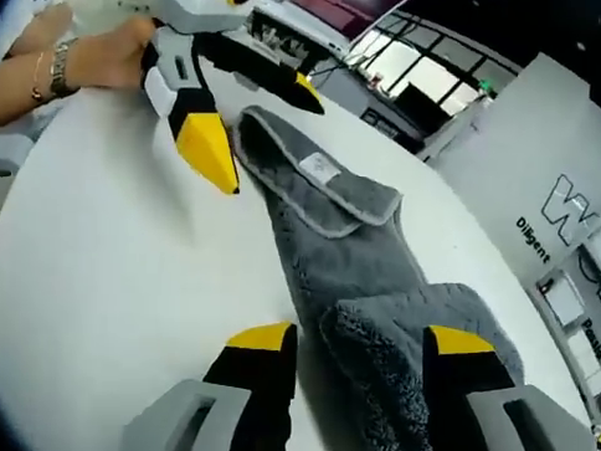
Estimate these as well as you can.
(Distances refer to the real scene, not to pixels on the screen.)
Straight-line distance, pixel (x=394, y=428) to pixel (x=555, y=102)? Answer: 3.118 metres.
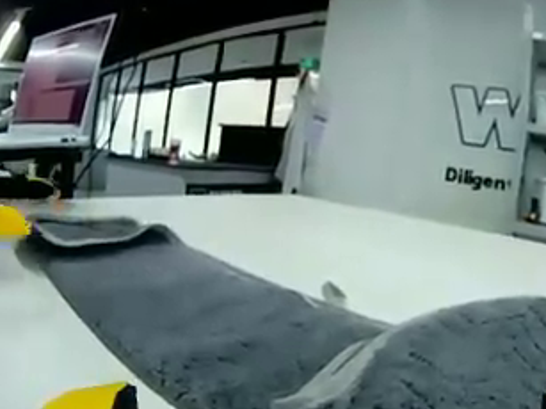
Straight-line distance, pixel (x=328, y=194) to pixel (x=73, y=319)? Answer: 2.841 metres.
